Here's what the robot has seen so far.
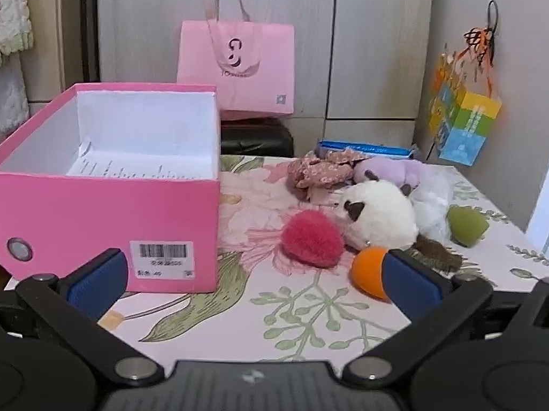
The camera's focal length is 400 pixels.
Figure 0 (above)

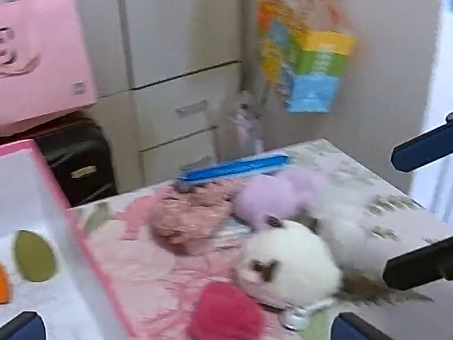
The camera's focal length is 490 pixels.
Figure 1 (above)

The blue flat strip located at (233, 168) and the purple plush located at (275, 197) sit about 58 mm from each other.
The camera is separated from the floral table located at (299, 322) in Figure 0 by 299 mm.
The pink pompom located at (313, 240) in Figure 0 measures 62 mm across.
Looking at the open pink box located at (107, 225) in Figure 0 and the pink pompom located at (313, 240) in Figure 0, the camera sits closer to the open pink box.
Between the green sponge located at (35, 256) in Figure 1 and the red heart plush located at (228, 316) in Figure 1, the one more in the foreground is the red heart plush.
